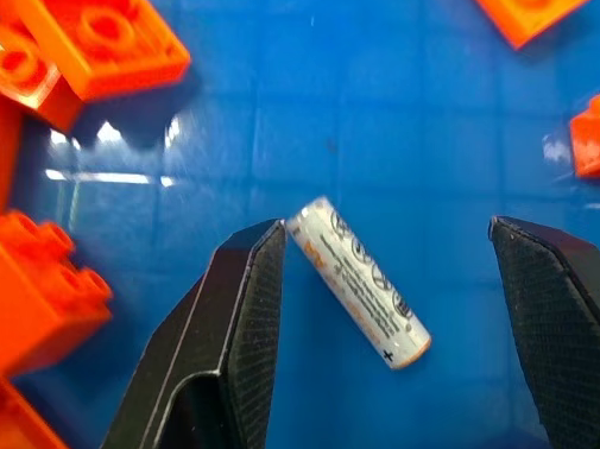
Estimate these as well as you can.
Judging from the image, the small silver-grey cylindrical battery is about 4.8 cm long.
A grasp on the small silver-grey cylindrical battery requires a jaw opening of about 1.3 cm.
